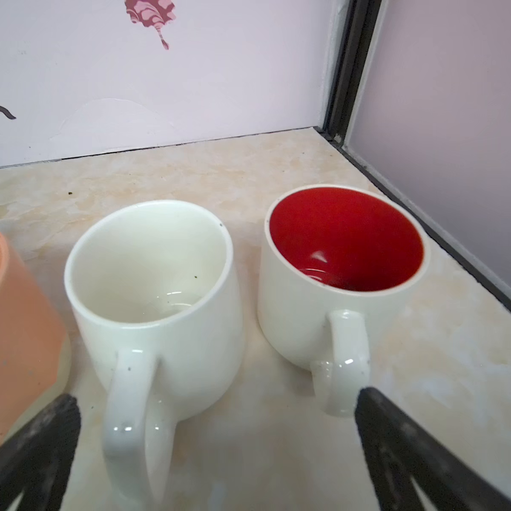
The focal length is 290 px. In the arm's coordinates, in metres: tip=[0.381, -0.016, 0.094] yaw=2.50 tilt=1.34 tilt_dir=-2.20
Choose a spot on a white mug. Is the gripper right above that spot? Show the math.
White mug: pixel (345, 251)
Spot straight below the gripper: (220, 477)
Gap right in the image: about 0.094 m
Gap up in the image: about 0.111 m
Image right, in the arm's axes = (cos(yaw), sin(yaw)) = (cos(2.50), sin(2.50)) = (-0.801, 0.598)
Image up, in the arm's axes = (-sin(yaw), cos(yaw)) = (-0.598, -0.801)
Move = gap right * image right + gap up * image up = 0.094 * (-0.801, 0.598) + 0.111 * (-0.598, -0.801) = (-0.142, -0.033) m
Goal = tip + move = (0.381, -0.016) + (-0.142, -0.033) = (0.239, -0.049) m
Length of the move = sqrt((-0.142)^2 + (-0.033)^2) = 0.146 m
Lined up (within 0.02 m)? 0.146 >= 0.02, so no
